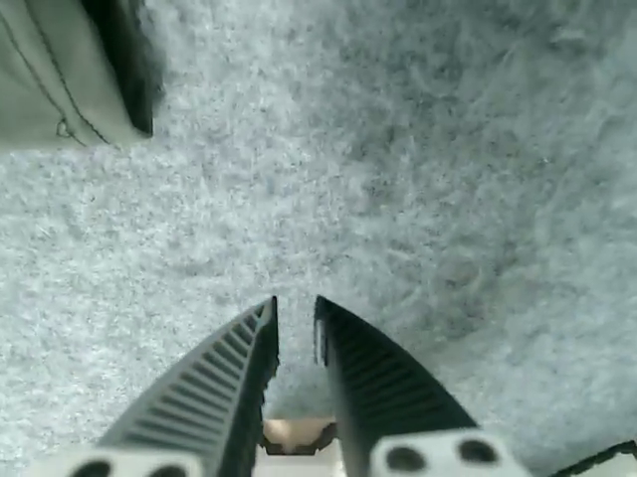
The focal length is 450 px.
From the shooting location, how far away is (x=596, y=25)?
11.6 cm

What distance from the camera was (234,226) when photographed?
158 millimetres

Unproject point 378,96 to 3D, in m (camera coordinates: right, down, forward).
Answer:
(0.020, -0.041, 0.131)

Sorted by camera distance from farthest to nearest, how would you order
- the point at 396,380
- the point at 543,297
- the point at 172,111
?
the point at 543,297
the point at 172,111
the point at 396,380

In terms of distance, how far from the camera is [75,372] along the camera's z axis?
8.09 inches

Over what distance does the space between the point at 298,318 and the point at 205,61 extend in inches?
4.13

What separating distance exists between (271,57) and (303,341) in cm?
11.7

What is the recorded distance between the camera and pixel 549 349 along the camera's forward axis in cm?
21.3

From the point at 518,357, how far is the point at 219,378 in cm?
17.3

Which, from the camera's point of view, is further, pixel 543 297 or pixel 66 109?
pixel 543 297

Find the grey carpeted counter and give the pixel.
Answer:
(448, 199)

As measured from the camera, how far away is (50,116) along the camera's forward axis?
114mm

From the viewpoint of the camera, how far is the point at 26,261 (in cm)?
16.4

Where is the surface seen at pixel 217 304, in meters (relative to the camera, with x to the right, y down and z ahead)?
(-0.037, 0.027, 0.181)

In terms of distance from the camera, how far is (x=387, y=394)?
93 millimetres

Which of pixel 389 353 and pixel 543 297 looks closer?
pixel 389 353

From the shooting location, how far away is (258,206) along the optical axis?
15.4 cm
